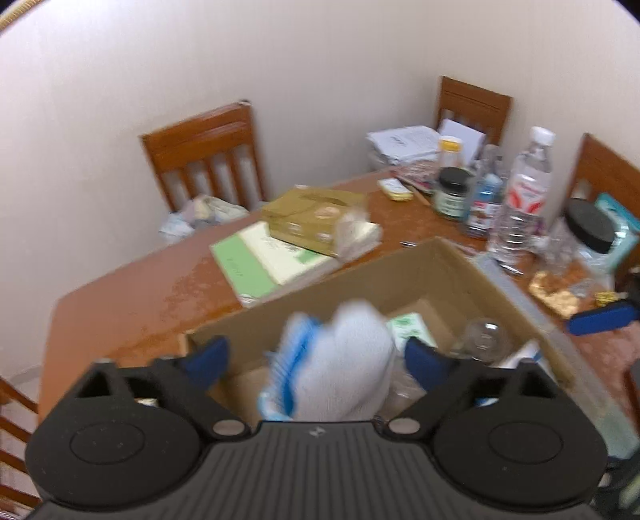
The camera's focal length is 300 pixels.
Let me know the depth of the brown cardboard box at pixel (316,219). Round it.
40 centimeters
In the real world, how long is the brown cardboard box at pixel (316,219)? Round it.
15 centimeters
